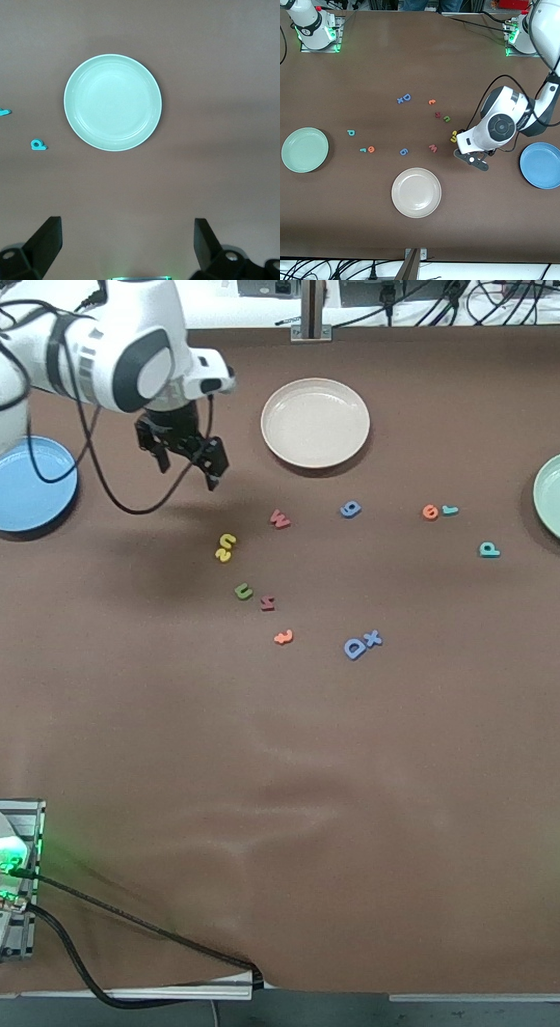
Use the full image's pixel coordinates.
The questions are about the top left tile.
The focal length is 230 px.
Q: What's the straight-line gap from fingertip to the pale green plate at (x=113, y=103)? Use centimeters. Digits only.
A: 34.8
